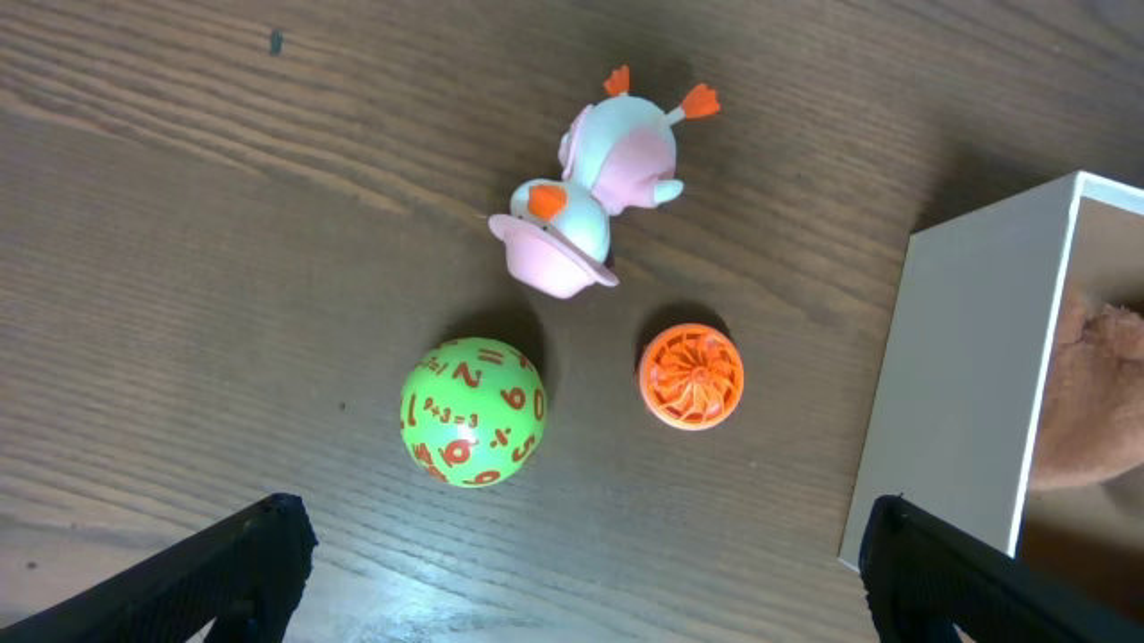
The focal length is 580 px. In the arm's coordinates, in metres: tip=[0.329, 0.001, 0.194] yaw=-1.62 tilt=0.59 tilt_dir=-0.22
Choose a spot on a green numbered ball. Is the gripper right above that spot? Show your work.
Green numbered ball: pixel (474, 400)
Spot straight below the gripper: (534, 447)
Error right in the picture: about -0.025 m
Error up in the picture: about 0.019 m
Picture right, in the arm's axes = (cos(yaw), sin(yaw)) = (cos(-1.62), sin(-1.62)) = (-0.049, -0.999)
Picture up, in the arm's axes = (-sin(yaw), cos(yaw)) = (0.999, -0.049)
Move = error right * picture right + error up * picture up = -0.025 * (-0.049, -0.999) + 0.019 * (0.999, -0.049) = (0.020, 0.024) m
New position = tip + move = (0.329, 0.001) + (0.020, 0.024) = (0.349, 0.025) m
Distance to move = sqrt(0.020^2 + 0.024^2) = 0.031 m
Lined up (within 0.02 m)? 0.031 >= 0.02, so no
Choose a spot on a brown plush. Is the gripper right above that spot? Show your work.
Brown plush: pixel (1091, 434)
Spot straight below the gripper: (534, 447)
Error right in the picture: about 0.249 m
Error up in the picture: about 0.005 m
Picture right, in the arm's axes = (cos(yaw), sin(yaw)) = (cos(-1.62), sin(-1.62)) = (-0.049, -0.999)
Picture up, in the arm's axes = (-sin(yaw), cos(yaw)) = (0.999, -0.049)
Move = error right * picture right + error up * picture up = 0.249 * (-0.049, -0.999) + 0.005 * (0.999, -0.049) = (-0.007, -0.249) m
New position = tip + move = (0.329, 0.001) + (-0.007, -0.249) = (0.322, -0.248) m
Distance to move = sqrt((-0.007)^2 + (-0.249)^2) = 0.249 m
Lined up (within 0.02 m)? 0.249 >= 0.02, so no
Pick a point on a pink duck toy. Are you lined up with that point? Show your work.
Pink duck toy: pixel (617, 143)
Spot straight below the gripper: (534, 447)
Error right in the picture: about 0.036 m
Error up in the picture: about 0.137 m
Picture right, in the arm's axes = (cos(yaw), sin(yaw)) = (cos(-1.62), sin(-1.62)) = (-0.049, -0.999)
Picture up, in the arm's axes = (-sin(yaw), cos(yaw)) = (0.999, -0.049)
Move = error right * picture right + error up * picture up = 0.036 * (-0.049, -0.999) + 0.137 * (0.999, -0.049) = (0.135, -0.043) m
New position = tip + move = (0.329, 0.001) + (0.135, -0.043) = (0.464, -0.042) m
Distance to move = sqrt(0.135^2 + (-0.043)^2) = 0.142 m
Lined up (within 0.02 m)? 0.142 >= 0.02, so no
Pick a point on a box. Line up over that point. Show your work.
Box: pixel (951, 436)
Spot straight below the gripper: (534, 447)
Error right in the picture: about 0.180 m
Error up in the picture: about 0.005 m
Picture right, in the arm's axes = (cos(yaw), sin(yaw)) = (cos(-1.62), sin(-1.62)) = (-0.049, -0.999)
Picture up, in the arm's axes = (-sin(yaw), cos(yaw)) = (0.999, -0.049)
Move = error right * picture right + error up * picture up = 0.180 * (-0.049, -0.999) + 0.005 * (0.999, -0.049) = (-0.004, -0.180) m
New position = tip + move = (0.329, 0.001) + (-0.004, -0.180) = (0.325, -0.179) m
Distance to move = sqrt((-0.004)^2 + (-0.180)^2) = 0.180 m
Lined up before the move (within 0.02 m)? 0.180 >= 0.02, so no
